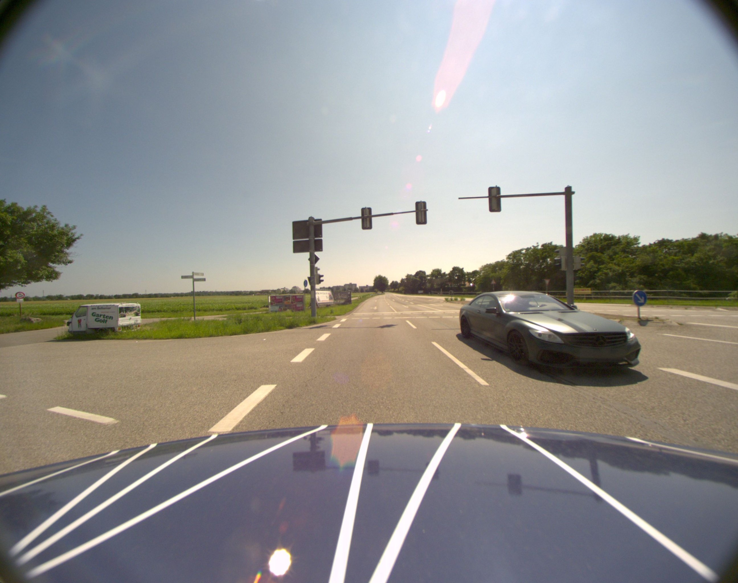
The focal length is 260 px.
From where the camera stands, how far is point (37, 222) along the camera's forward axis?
23.9 metres

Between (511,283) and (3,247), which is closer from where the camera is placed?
(3,247)

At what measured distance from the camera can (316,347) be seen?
8.14m

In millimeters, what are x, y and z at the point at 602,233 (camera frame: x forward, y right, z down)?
(72013, 64439, -17026)

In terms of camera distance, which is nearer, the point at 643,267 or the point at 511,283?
the point at 643,267

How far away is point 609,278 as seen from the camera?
171 ft

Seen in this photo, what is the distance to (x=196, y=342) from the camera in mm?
10262

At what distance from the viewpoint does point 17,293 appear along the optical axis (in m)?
21.8

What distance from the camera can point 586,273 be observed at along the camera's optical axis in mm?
55942

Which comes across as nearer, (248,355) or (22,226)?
(248,355)

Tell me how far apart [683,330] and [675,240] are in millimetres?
74422

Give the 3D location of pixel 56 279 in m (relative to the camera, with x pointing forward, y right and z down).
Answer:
(25.50, -30.89, -1.46)

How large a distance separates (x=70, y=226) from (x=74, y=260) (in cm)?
409

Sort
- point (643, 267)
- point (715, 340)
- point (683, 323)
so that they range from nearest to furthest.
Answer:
1. point (715, 340)
2. point (683, 323)
3. point (643, 267)

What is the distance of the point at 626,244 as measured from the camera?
62.5 m

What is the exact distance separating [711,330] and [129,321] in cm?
2253

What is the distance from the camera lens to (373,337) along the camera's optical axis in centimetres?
943

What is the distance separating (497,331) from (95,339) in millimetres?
15453

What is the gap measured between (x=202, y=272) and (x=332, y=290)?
1666 centimetres

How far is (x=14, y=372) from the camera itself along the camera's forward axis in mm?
6457

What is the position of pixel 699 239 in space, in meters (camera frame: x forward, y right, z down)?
(55.04, 69.91, -11.59)

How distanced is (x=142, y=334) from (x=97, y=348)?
1.62 metres

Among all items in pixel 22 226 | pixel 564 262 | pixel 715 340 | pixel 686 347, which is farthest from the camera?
pixel 22 226
